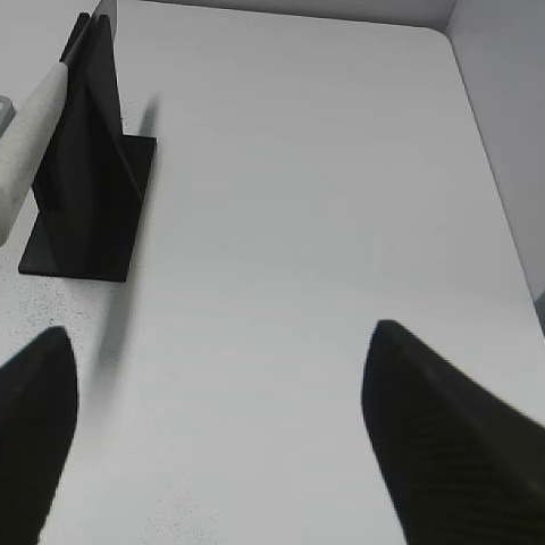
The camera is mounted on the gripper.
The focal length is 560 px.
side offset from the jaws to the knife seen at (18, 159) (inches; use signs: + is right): -3.8
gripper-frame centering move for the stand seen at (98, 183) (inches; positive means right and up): -3.5, -2.0
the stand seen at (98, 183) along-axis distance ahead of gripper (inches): 11.7
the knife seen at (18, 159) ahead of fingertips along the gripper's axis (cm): 16.9
